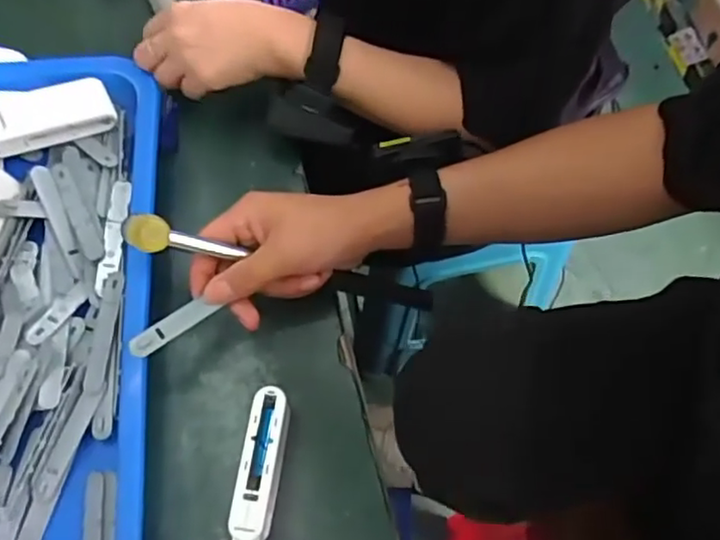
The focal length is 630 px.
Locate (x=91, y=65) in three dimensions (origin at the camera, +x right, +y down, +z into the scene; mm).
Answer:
(-226, -170, 540)

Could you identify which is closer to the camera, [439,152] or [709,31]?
[439,152]

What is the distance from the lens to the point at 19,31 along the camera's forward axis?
2.197 feet

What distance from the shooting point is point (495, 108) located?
1.827 ft

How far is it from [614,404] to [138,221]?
339 millimetres

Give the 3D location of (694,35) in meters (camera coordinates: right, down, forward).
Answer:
(0.801, -0.556, 1.598)

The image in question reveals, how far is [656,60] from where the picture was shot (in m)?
1.60

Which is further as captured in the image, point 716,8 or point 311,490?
point 716,8

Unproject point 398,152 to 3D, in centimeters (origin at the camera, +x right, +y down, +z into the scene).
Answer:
(2.9, -8.9, 49.7)

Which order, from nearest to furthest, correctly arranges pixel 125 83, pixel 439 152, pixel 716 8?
1. pixel 439 152
2. pixel 125 83
3. pixel 716 8

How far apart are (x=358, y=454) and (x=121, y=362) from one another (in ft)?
0.62

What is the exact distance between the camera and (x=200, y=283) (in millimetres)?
448

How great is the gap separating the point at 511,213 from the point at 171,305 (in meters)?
0.27

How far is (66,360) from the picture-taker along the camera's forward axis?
0.47 meters

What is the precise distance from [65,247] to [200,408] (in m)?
0.17

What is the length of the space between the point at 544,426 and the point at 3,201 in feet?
1.45

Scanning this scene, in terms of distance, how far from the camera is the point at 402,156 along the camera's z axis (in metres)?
0.49

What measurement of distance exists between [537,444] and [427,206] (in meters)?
0.18

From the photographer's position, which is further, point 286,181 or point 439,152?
point 286,181

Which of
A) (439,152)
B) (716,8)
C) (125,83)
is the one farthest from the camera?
(716,8)

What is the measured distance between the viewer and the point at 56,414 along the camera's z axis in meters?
0.43

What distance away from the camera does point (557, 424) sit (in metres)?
0.42

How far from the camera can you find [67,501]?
0.44 meters
